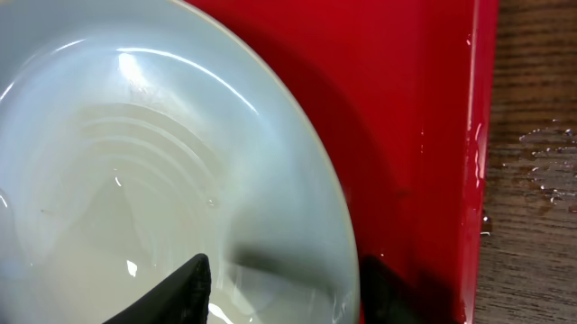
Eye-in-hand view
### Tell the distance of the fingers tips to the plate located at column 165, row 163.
2.3 inches

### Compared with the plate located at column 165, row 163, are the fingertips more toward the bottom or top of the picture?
bottom

